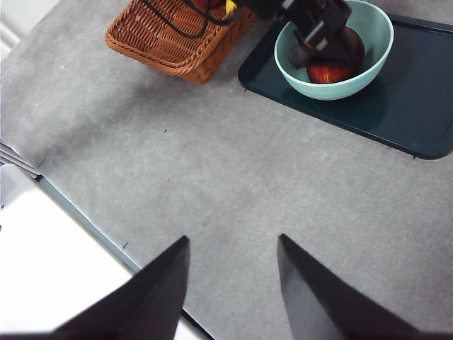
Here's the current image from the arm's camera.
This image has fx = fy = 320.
Input: How far vertically does the red apple seen at (320, 74) sit from the gripper's forward line, in the gripper's own frame?
a. up 4.2 centimetres
b. down 4.2 centimetres
Output: a.
Input: remaining gripper advance to the tray seen at (403, 111)?
a. 22.9 centimetres
b. 36.6 centimetres
c. 58.6 centimetres
Output: a.
Input: Give me the side offset to the tray seen at (403, 111), measured from the fingertips.
a. left 17.8 centimetres
b. right 17.8 centimetres
Output: b.
Input: Is the bowl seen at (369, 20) less than 40 centimetres away from the gripper tips or not?
a. No
b. Yes
Output: b.
Input: Tell me how much farther the gripper must advance to line up with the red apple seen at (320, 74).
a. 25.1 centimetres
b. 40.6 centimetres
Output: a.
Input: Exercise: find the lateral displacement from the fingertips to the red apple seen at (320, 74).
a. right 9.4 centimetres
b. left 9.4 centimetres
Output: a.
